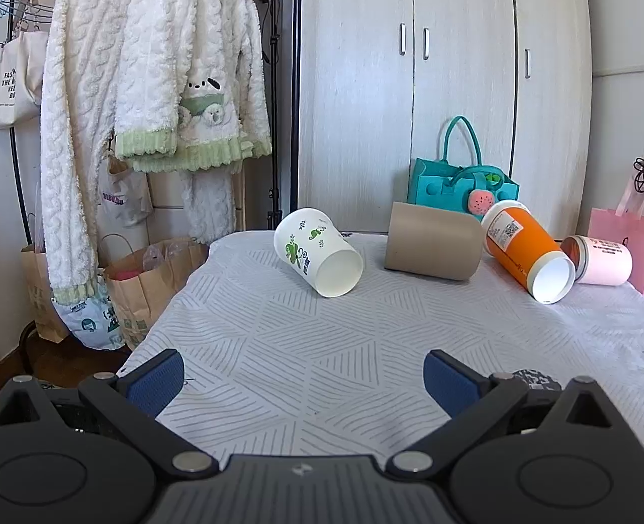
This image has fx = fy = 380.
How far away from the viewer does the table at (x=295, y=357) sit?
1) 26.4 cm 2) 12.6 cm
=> 1
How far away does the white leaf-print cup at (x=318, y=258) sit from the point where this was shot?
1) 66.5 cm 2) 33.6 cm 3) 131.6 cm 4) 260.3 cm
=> 2
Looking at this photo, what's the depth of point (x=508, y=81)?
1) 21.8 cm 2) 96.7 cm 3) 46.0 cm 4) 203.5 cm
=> 2
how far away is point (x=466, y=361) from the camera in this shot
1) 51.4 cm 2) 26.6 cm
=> 2
